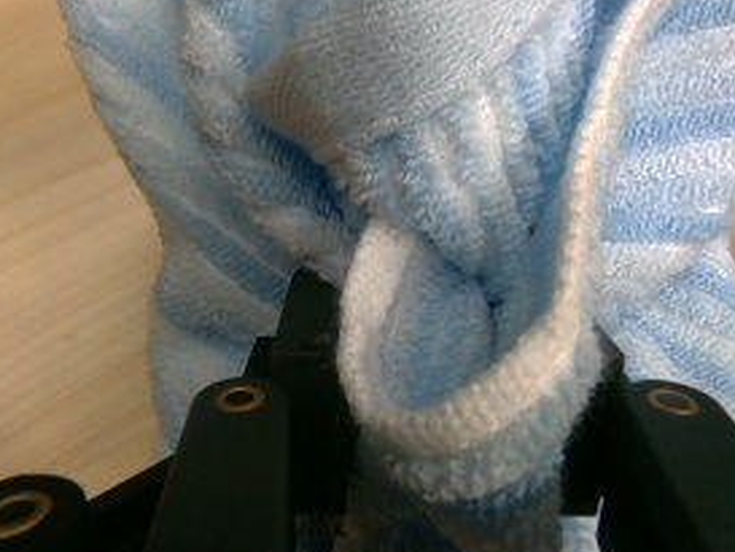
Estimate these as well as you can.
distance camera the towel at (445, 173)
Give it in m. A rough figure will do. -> The depth is 0.07 m.
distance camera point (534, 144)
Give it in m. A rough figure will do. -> The depth is 0.08 m.
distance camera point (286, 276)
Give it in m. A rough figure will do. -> The depth is 0.10 m.
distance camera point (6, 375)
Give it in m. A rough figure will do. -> The depth is 0.22 m.
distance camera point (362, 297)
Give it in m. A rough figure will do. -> The depth is 0.07 m.
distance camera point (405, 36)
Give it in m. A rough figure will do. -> The depth is 0.07 m.
